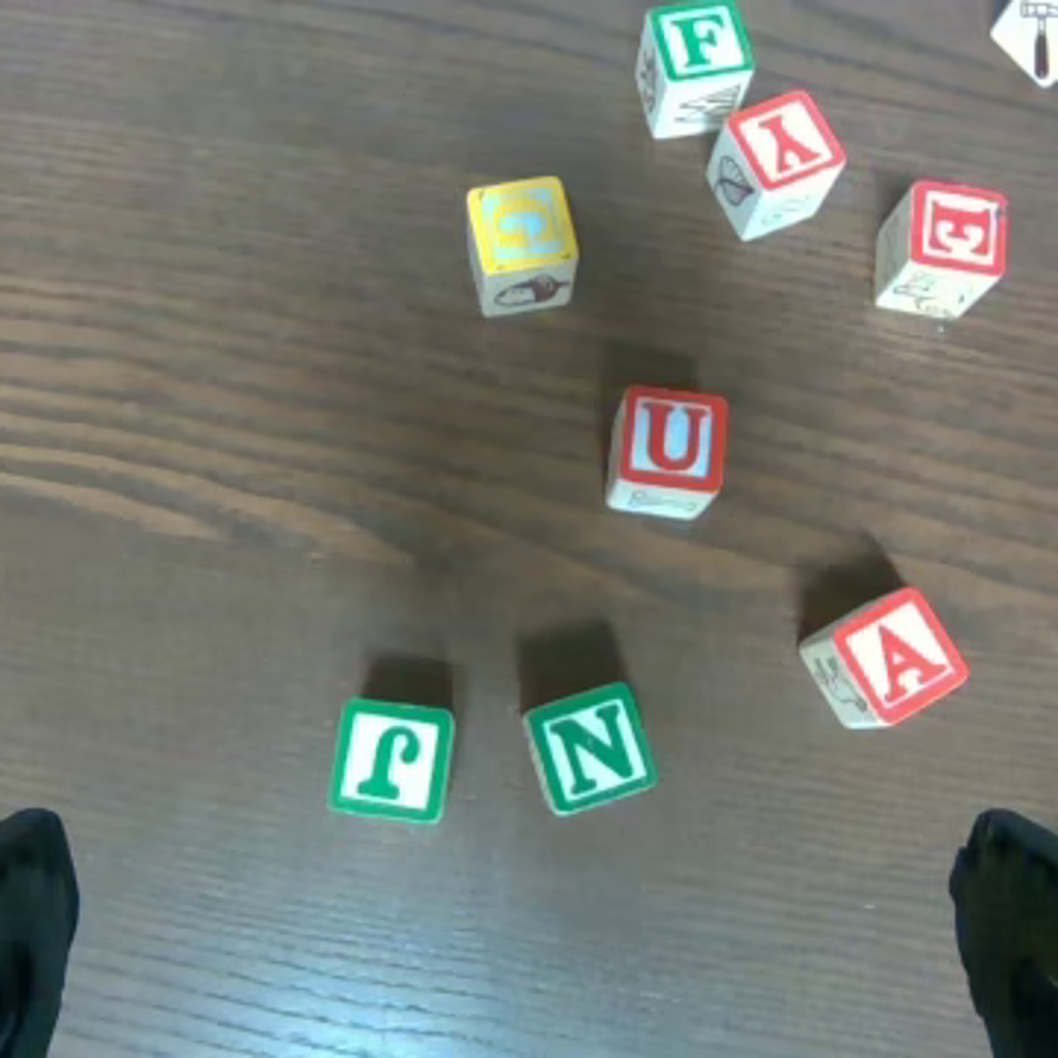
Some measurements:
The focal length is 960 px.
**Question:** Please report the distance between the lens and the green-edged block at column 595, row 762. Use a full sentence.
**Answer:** The distance from the camera to the green-edged block at column 595, row 762 is 256 millimetres.

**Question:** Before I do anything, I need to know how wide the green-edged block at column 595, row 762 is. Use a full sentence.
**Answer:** Measured across, the green-edged block at column 595, row 762 comes to 31 millimetres.

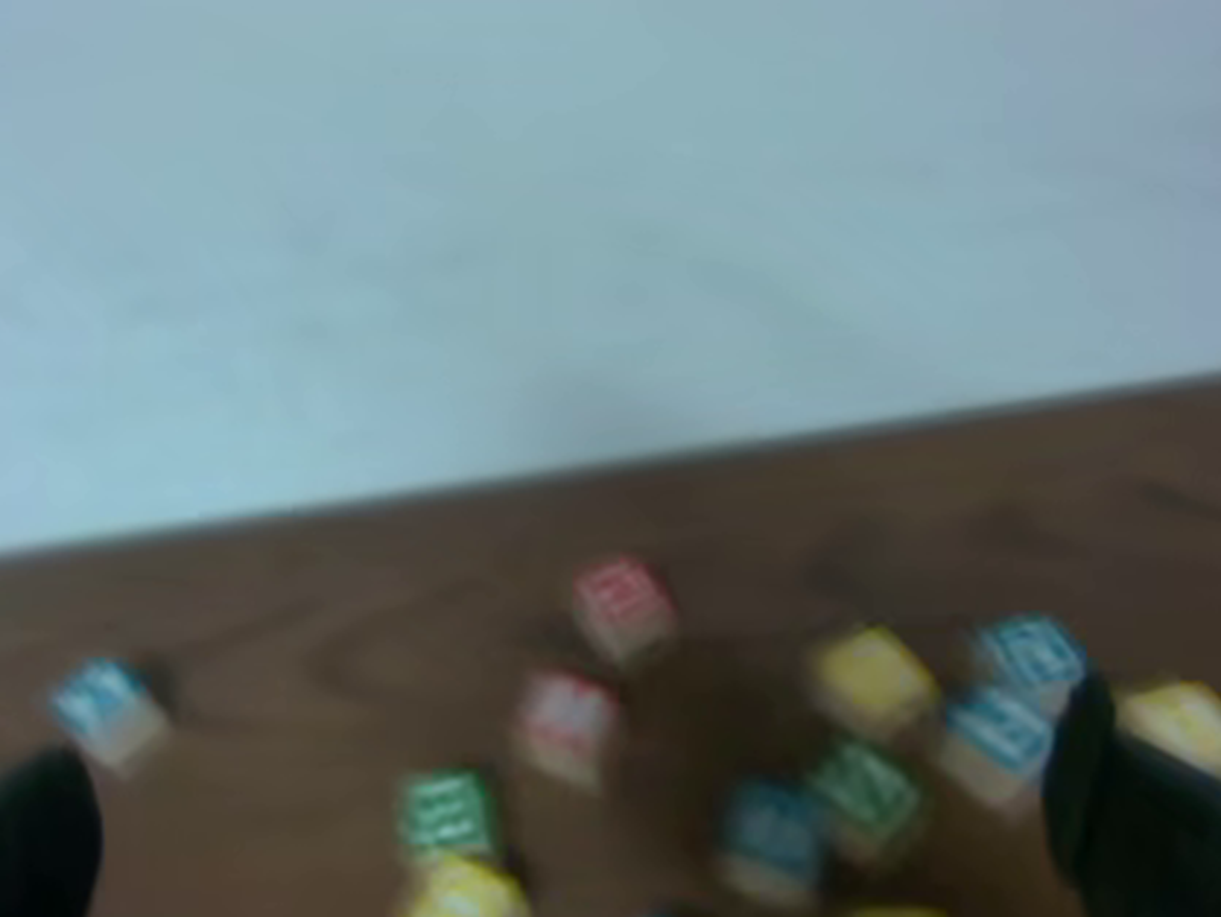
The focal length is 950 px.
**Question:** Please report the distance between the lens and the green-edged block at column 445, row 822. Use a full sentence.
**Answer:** The distance from the camera to the green-edged block at column 445, row 822 is 359 millimetres.

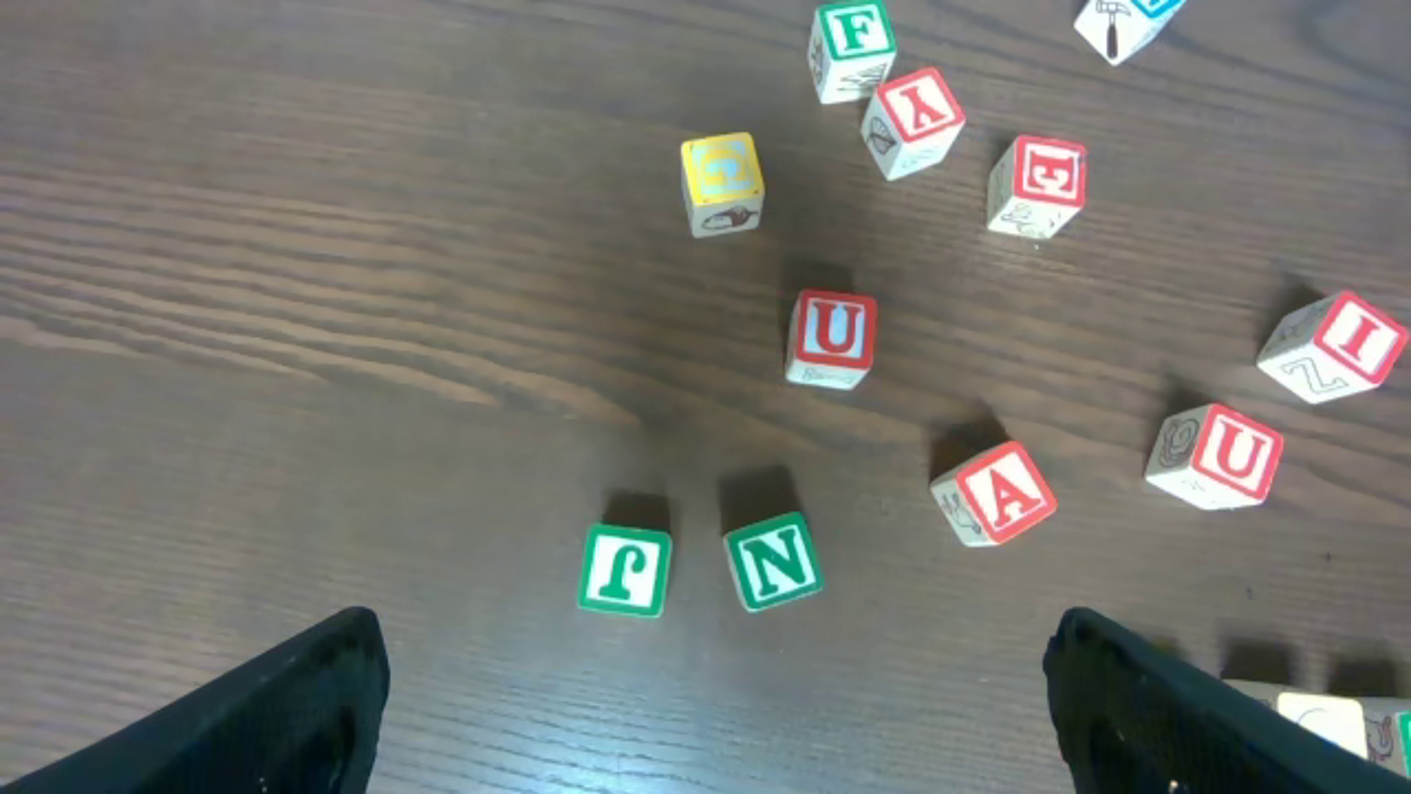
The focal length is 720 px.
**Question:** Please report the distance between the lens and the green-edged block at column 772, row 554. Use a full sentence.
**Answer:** The distance from the camera to the green-edged block at column 772, row 554 is 257 millimetres.

